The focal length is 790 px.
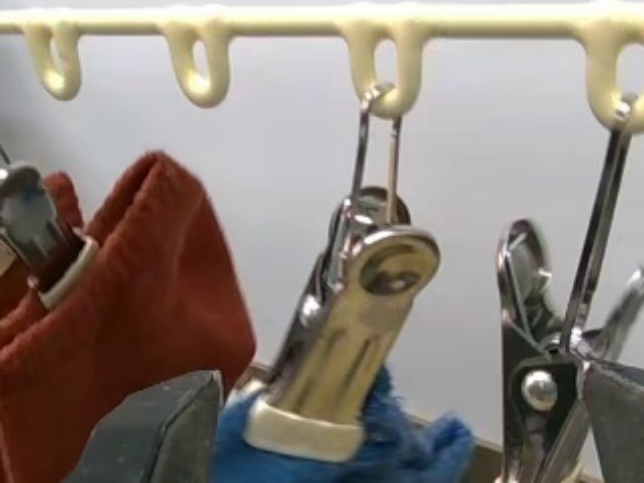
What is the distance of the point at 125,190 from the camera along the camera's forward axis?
0.234 m

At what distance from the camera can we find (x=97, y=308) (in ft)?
0.704

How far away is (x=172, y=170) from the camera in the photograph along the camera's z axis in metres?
0.228

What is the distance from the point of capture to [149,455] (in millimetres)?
74

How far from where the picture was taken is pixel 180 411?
0.273ft
